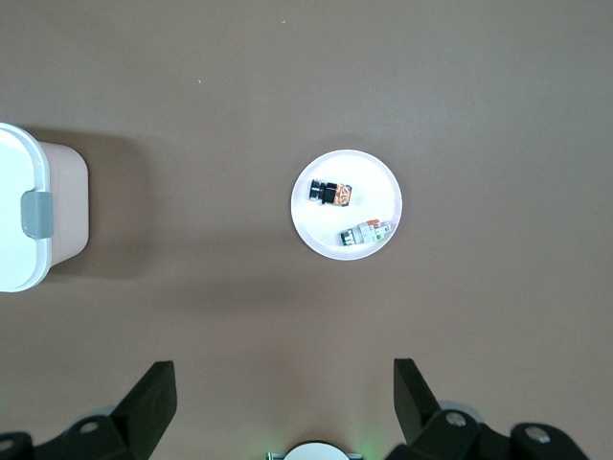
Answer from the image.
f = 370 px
What is the depth value of pixel (381, 55)? Round it. I'd say 60 cm.
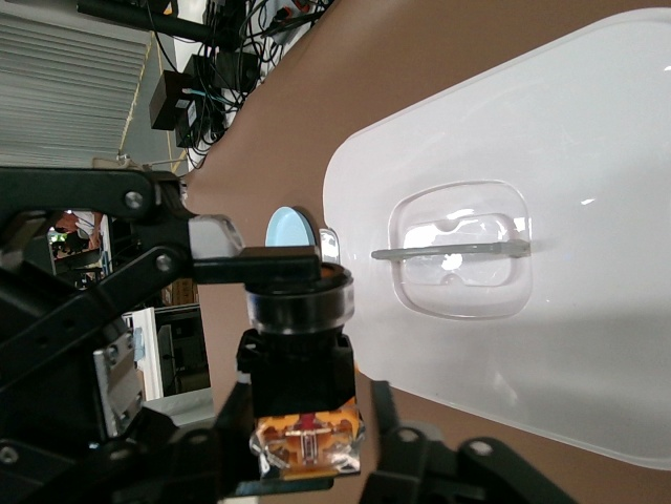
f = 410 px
What is the depth value of pixel (141, 422)? Round it. I'd say 16 cm.
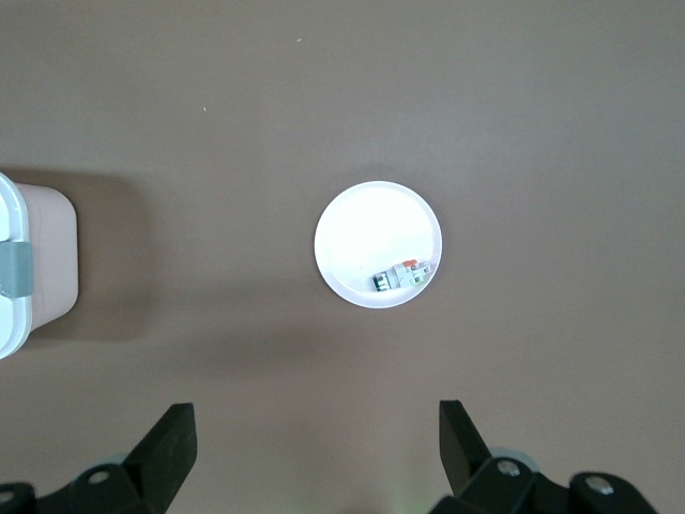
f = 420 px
What is the depth value of pixel (274, 337)? Round it. I'd say 64 cm.
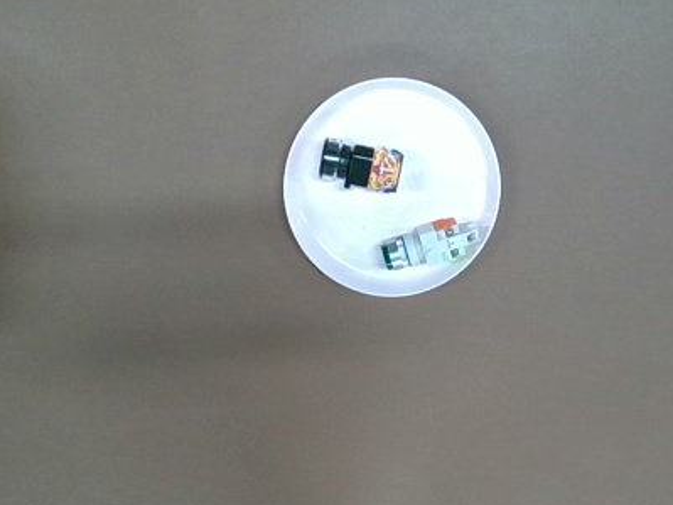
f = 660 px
What is the depth value of pixel (324, 193)? Round it. I'd say 57 cm.
